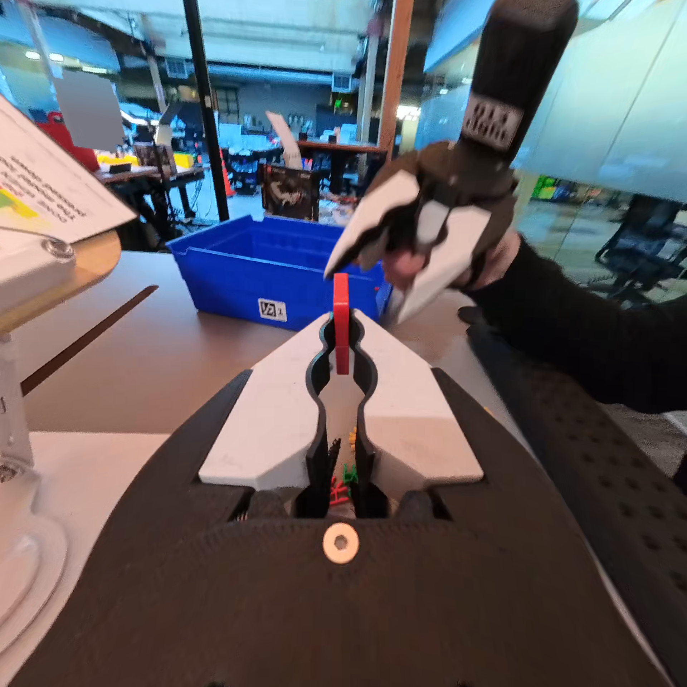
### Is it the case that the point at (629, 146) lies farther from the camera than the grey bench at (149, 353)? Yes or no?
Yes.

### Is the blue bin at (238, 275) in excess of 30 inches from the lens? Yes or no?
No.

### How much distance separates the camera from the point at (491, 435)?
7.3 centimetres.

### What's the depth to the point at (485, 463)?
6.6 centimetres.

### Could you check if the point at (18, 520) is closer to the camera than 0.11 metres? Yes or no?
No.

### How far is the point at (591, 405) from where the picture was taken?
30.9 centimetres.

